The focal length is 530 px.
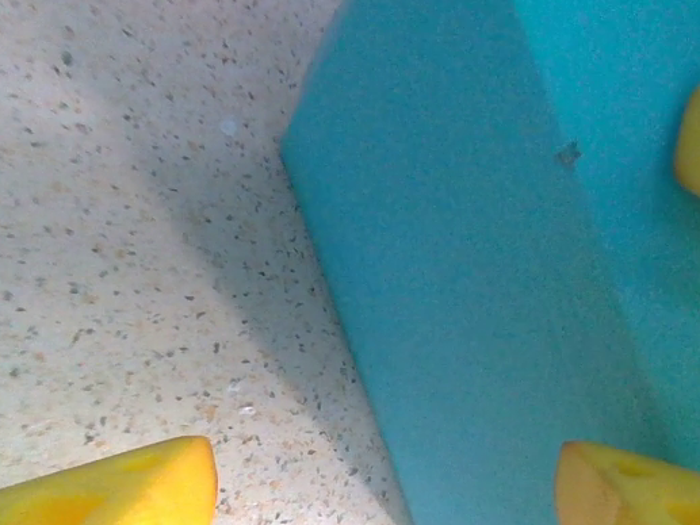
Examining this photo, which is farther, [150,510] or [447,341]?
[447,341]

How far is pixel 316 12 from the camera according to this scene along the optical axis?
0.874 feet

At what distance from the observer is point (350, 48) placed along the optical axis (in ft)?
0.50

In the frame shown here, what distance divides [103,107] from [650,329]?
20.4 cm

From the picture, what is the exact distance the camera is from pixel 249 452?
203 millimetres

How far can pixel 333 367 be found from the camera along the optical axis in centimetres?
22.7

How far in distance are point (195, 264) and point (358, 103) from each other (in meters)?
0.10

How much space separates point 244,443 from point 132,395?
0.148ft

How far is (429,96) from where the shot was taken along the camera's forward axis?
0.12 m

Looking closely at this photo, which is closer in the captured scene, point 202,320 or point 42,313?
point 42,313

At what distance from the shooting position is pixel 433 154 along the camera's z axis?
130 millimetres

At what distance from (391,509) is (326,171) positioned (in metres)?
0.14

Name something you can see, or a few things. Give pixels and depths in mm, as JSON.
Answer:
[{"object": "paper box", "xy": [488, 290], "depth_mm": 125}]

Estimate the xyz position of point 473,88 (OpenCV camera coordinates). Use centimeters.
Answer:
(2.6, -3.7, 11.0)

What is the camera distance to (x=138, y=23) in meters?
0.22

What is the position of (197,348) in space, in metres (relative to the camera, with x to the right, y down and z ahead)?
(-0.058, 0.033, 0.204)

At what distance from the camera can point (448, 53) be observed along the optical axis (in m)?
0.11

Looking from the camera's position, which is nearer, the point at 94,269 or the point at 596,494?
the point at 596,494
